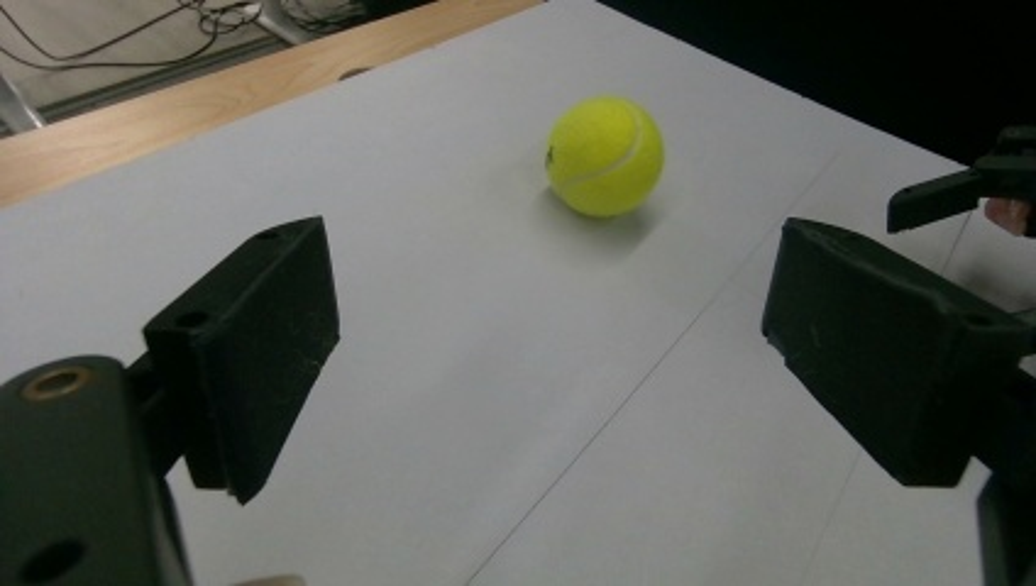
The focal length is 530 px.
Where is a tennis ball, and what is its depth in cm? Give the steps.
Location: (607, 150)
Edge pixels: (605, 96), (605, 216)
Apparent size = 216 - 96 = 120 px
Real size ~ 6.3 cm
Distance = focal length * real size / apparent size = 530 * 6.3 / 120 = 27.8 cm
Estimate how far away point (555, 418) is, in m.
0.23
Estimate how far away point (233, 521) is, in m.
0.19
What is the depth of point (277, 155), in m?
0.33
